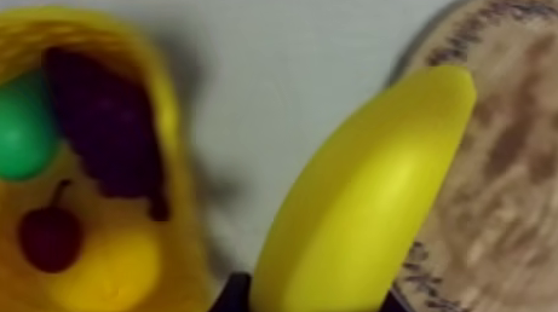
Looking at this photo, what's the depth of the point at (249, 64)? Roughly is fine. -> Around 34 cm
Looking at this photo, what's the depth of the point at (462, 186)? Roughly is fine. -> Around 35 cm
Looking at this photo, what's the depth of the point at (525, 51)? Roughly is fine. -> Around 34 cm
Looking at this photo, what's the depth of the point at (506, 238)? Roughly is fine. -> Around 35 cm
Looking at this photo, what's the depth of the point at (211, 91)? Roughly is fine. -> Around 34 cm
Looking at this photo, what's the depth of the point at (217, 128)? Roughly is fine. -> Around 34 cm
